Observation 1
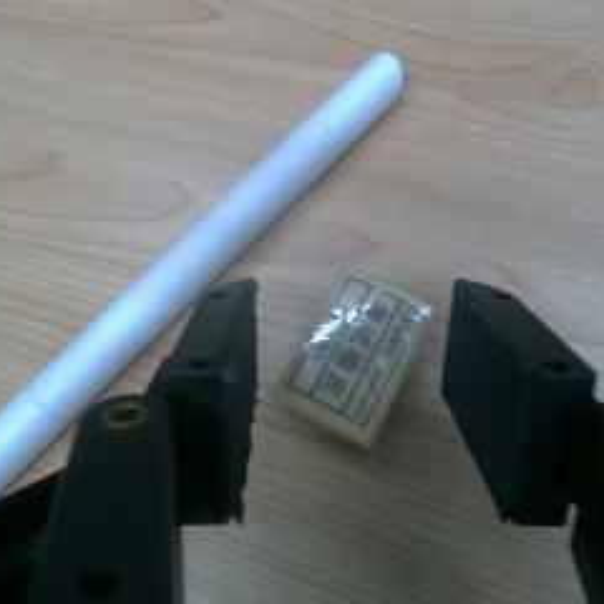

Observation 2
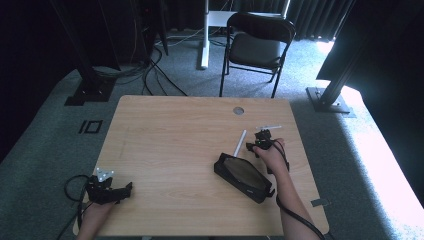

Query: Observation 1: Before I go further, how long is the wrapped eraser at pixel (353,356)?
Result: 1.3 inches
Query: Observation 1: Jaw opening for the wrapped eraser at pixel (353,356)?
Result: 0.8 inches
